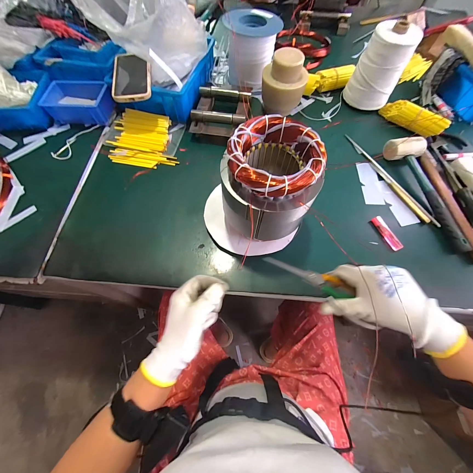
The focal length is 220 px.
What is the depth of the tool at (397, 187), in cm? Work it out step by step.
Edges: (344, 135), (438, 227)
True size across the line of sight ≈ 30.5 cm
Apparent size = √((438 - 344)² + (227 - 135)²) = 132 px
Distance = focal length · true size / apparent size = 220 · 30.5 / 132 = 50.8 cm
